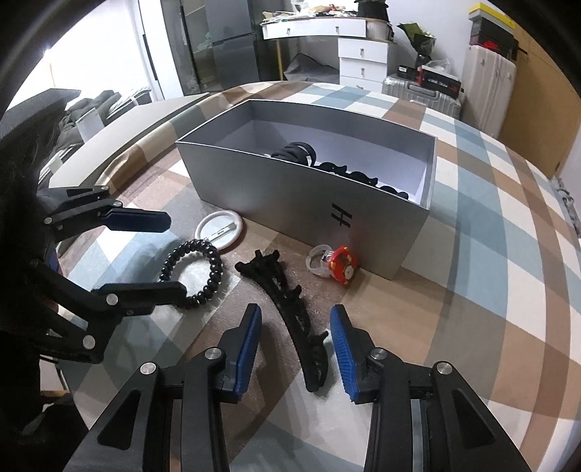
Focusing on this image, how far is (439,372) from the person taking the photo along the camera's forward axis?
55mm

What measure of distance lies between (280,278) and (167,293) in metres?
0.070

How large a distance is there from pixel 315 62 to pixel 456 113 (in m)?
1.303

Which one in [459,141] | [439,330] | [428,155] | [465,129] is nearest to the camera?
[439,330]

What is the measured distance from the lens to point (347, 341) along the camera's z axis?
0.083m

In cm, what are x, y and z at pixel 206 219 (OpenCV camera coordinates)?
(-7.0, -1.4, 17.7)

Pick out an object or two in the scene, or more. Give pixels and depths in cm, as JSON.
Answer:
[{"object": "red ornament", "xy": [335, 262], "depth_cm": 12.2}, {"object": "long black hair clip", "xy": [290, 308], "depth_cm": 11.9}]

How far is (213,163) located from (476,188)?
27.0 cm

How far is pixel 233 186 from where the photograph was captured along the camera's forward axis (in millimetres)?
153

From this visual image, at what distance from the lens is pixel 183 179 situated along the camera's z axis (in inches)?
9.03

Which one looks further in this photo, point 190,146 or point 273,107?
point 273,107

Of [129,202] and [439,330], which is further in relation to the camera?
[129,202]

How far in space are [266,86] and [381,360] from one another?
1.664ft

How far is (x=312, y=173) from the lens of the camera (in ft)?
0.358

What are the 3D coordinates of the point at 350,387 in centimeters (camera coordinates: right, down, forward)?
(2.1, 5.3, 6.4)

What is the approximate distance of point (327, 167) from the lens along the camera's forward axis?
0.614ft

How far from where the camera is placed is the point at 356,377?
0.065 metres

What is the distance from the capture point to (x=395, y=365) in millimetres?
64
